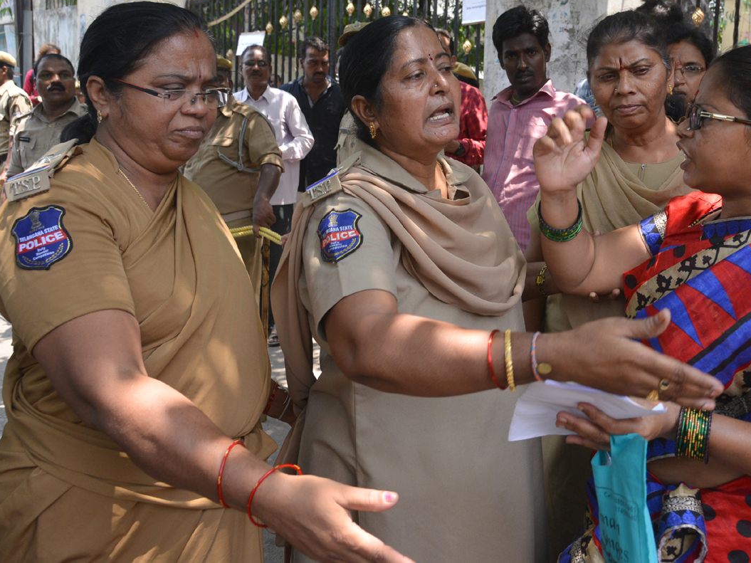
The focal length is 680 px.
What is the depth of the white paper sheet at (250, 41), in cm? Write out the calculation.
Opposite edges: (236, 48), (265, 33)
Physical size ≈ 35.6 cm
Size in pixels = sqrt((265 - 236)^2 + (48 - 33)^2) = 33 px
Depth = focal length * physical size / size in pixels = 680 * 35.6 / 33 = 733.6 cm
